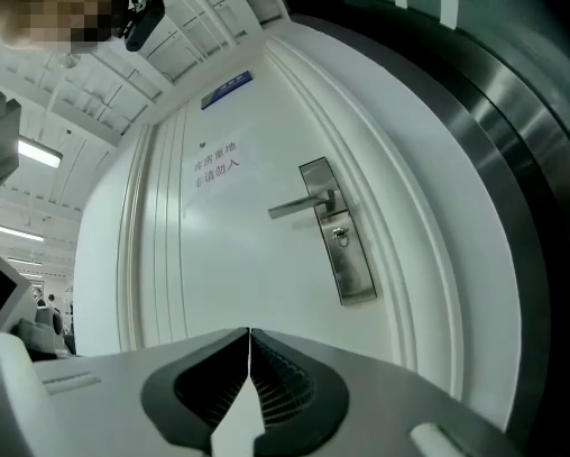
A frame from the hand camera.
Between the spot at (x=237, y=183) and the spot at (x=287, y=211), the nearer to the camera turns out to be the spot at (x=287, y=211).
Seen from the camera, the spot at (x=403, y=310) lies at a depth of 25.8cm.
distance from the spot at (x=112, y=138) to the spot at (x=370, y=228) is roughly 224.3cm
